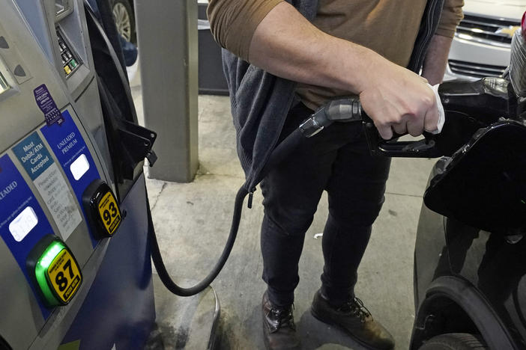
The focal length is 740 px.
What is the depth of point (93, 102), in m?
1.572
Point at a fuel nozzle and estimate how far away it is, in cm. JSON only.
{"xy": [454, 130], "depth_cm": 154.7}
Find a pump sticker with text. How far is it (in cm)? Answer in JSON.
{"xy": [72, 155], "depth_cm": 141.2}
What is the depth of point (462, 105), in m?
1.505
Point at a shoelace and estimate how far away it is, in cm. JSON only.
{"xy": [356, 309], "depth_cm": 239.1}
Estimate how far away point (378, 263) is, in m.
2.814
